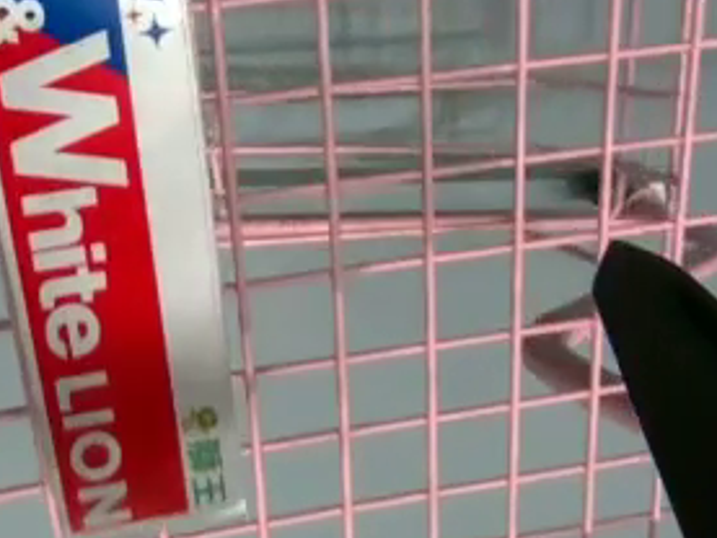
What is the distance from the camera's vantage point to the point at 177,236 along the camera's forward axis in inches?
5.45

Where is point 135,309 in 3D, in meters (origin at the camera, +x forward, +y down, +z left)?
(0.139, 0.007, 0.038)

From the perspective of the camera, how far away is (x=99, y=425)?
14.3 centimetres

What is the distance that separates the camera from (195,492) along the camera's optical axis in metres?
0.15

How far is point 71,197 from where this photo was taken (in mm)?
130

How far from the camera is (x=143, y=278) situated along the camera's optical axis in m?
0.14

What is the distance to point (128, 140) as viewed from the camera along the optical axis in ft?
0.43

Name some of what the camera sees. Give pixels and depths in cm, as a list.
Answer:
- toothpaste box [76,174]: 12.9 cm

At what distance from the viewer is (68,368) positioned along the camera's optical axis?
13.7 cm

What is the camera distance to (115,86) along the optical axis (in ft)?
0.42

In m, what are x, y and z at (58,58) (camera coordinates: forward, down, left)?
(0.123, -0.032, 0.046)
